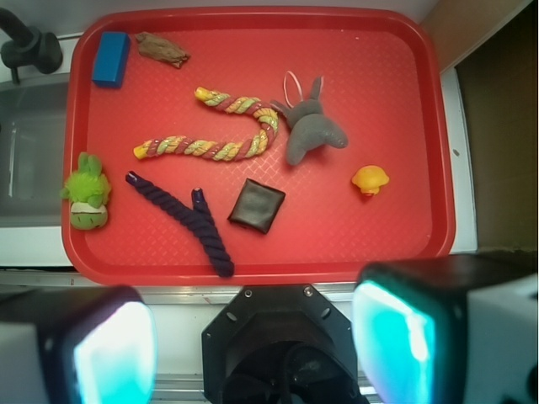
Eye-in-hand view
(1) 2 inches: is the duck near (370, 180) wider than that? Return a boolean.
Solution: False
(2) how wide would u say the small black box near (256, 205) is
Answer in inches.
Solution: Probably around 1.7 inches.
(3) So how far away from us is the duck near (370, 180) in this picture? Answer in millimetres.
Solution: Somewhere near 295 millimetres.
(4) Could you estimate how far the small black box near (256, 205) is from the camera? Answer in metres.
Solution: About 0.294 metres from the camera.
